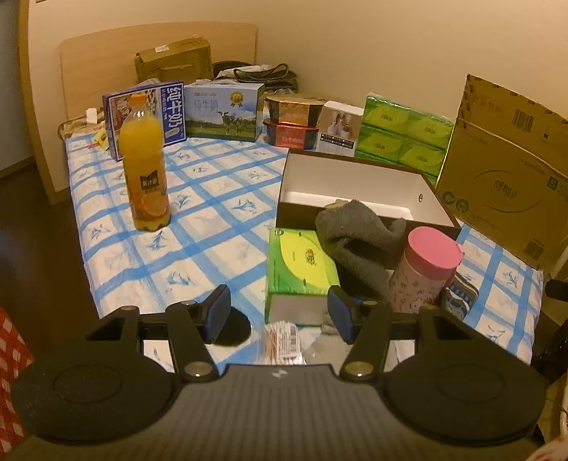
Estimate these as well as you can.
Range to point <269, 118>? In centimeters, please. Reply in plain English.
The distance between the lens and point <269, 118> is 93.2 cm.
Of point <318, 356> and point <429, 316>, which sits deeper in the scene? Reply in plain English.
Between point <318, 356> and point <429, 316>, the greater distance from the camera belongs to point <318, 356>.
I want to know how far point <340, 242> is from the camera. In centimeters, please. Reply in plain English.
From the look of it, point <340, 242> is 38.3 cm from the camera.
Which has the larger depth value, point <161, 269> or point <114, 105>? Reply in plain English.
Ranking point <161, 269> and point <114, 105> by depth, the farther comes out as point <114, 105>.
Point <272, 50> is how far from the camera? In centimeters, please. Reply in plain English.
Along the camera's viewing axis, point <272, 50> is 158.8 cm out.
